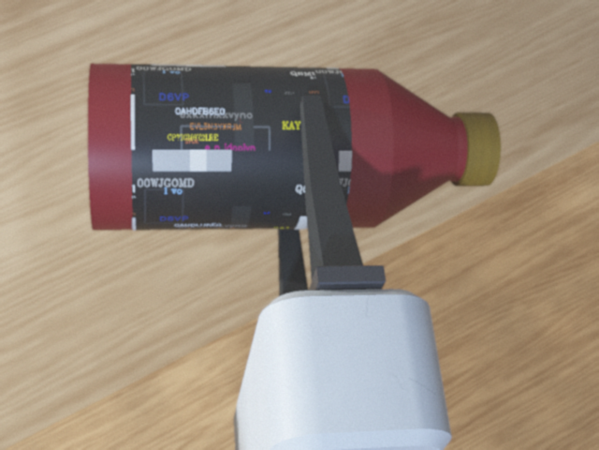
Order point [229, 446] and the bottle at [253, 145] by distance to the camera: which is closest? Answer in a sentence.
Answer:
Comparing point [229, 446] and the bottle at [253, 145], the smaller distance from the camera belongs to the bottle at [253, 145].
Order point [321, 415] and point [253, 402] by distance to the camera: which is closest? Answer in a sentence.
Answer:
Comparing point [321, 415] and point [253, 402], the smaller distance from the camera belongs to point [321, 415].
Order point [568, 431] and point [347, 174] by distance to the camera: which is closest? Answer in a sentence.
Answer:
Comparing point [568, 431] and point [347, 174], the smaller distance from the camera belongs to point [347, 174].
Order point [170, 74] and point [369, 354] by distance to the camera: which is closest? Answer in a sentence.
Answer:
Comparing point [170, 74] and point [369, 354], the smaller distance from the camera belongs to point [369, 354].
